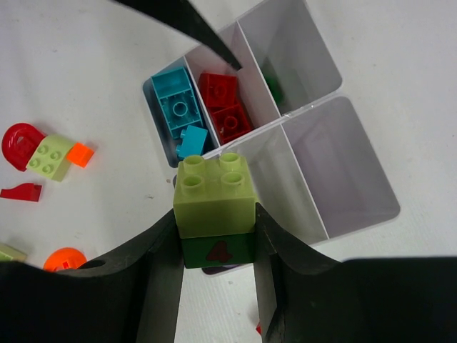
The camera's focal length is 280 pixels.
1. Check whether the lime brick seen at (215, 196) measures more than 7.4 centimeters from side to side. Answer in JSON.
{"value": false}
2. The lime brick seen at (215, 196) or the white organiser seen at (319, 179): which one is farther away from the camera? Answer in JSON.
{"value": "white organiser"}
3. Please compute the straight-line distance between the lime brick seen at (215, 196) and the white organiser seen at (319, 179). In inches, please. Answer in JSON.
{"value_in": 8.2}
